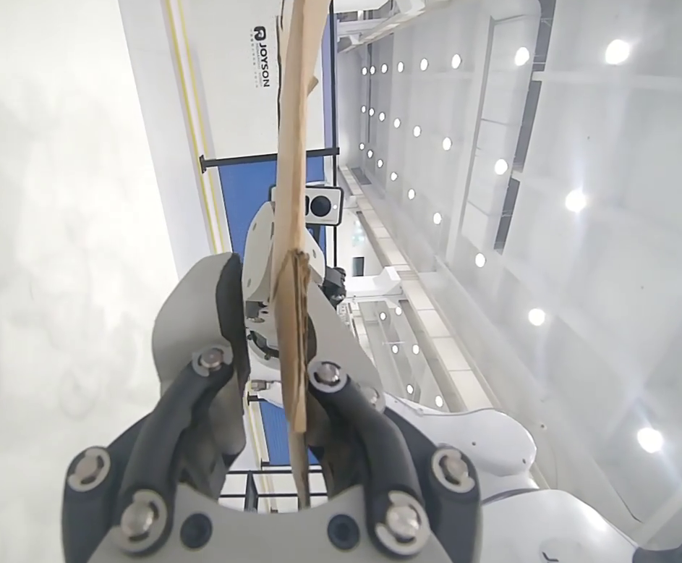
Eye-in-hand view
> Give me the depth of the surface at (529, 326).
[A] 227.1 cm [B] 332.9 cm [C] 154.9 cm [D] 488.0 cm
D
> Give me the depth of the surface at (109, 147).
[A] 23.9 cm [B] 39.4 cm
B
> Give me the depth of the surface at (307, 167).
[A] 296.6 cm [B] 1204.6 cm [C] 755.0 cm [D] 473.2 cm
A
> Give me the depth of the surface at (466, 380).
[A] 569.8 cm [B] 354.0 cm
A
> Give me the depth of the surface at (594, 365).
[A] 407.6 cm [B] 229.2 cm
A
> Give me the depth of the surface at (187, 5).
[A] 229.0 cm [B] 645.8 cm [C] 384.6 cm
A
